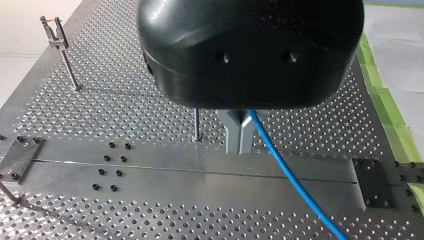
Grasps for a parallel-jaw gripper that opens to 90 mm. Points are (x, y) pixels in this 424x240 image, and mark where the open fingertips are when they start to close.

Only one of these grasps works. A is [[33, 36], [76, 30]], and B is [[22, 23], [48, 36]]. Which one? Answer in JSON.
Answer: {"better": "A", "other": "finger_hits_object"}

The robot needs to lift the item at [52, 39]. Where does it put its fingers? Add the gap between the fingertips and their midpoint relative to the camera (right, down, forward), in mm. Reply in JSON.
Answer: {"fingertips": [[36, 41], [65, 24]], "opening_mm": 70, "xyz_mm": [-313, -185, 583]}

